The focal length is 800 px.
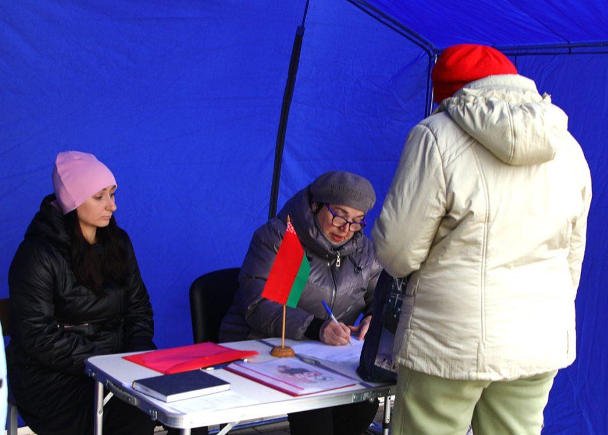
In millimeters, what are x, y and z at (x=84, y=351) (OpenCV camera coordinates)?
(-784, 480, 2867)

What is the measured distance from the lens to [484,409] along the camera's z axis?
212 centimetres

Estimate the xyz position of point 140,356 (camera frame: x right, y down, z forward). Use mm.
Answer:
(-527, 447, 2589)

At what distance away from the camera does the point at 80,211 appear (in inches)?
117

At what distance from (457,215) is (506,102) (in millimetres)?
295

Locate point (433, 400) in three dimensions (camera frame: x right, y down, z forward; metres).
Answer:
(0.33, 0.46, 2.03)

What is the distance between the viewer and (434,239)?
6.65 ft

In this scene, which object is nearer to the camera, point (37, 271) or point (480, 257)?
point (480, 257)

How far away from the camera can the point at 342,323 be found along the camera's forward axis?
116 inches

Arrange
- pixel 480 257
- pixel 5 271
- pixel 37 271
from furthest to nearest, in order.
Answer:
pixel 5 271
pixel 37 271
pixel 480 257

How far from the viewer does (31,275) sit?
2.82 m

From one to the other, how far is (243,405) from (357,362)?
0.59 m

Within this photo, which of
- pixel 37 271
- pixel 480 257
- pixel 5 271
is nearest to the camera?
pixel 480 257

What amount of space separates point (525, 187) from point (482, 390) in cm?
55

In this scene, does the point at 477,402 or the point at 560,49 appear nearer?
the point at 477,402

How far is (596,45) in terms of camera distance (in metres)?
3.57

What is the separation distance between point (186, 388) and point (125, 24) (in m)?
2.01

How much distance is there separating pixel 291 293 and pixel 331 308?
532 mm

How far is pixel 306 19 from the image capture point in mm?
4017

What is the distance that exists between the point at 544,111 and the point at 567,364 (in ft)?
2.24

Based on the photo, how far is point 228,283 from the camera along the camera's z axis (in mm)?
3447

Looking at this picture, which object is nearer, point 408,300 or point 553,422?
point 408,300

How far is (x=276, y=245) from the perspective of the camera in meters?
3.10
